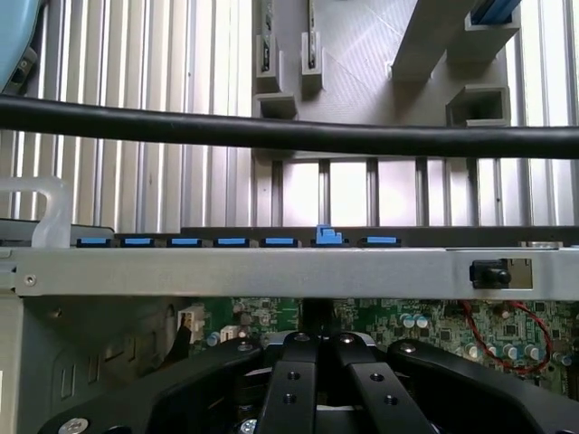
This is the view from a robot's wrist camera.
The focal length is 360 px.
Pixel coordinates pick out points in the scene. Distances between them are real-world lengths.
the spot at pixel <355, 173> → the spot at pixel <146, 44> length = 22.1 cm
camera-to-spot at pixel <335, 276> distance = 11.9 cm
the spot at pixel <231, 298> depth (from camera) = 27.7 cm
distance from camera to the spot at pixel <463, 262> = 11.7 cm
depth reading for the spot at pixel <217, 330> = 27.5 cm
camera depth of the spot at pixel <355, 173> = 29.4 cm
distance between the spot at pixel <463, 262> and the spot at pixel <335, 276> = 4.2 cm
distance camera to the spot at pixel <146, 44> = 31.9 cm
